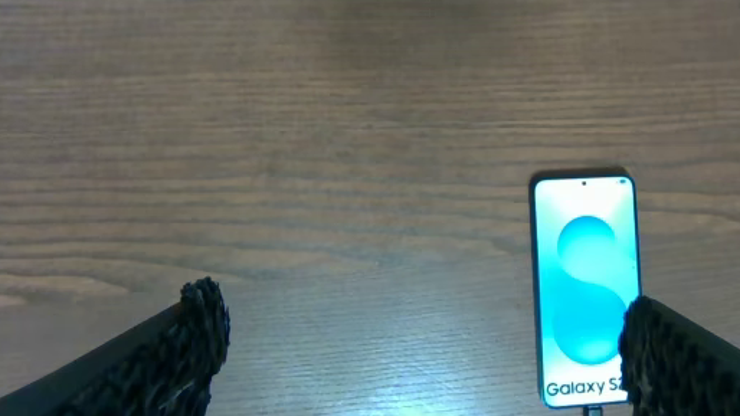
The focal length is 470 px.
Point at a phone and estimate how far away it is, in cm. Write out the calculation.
Location: (583, 200)
Edge pixels: (535, 290), (640, 285)
Size in the image = sqrt((640 - 535)^2 + (290 - 285)^2) = 105 px
True size: about 7.5 cm
Depth = focal length * true size / size in the image = 470 * 7.5 / 105 = 33.6 cm
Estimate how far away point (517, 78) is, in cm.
33.5
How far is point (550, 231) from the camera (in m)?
0.321
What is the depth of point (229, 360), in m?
0.303
